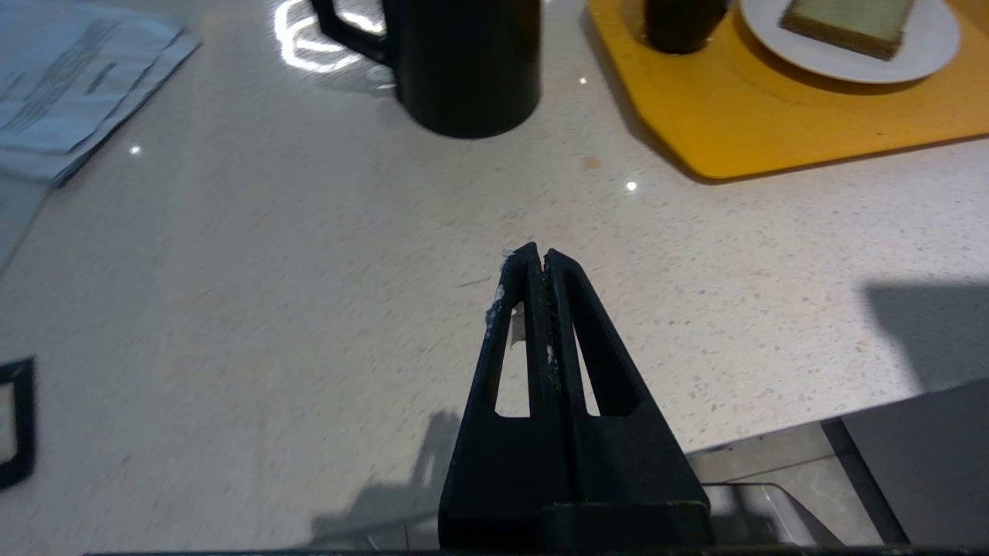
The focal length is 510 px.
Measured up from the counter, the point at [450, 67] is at 7 cm.
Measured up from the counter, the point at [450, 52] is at 9 cm.
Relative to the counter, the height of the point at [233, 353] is 0 cm.
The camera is 33 cm above the counter.
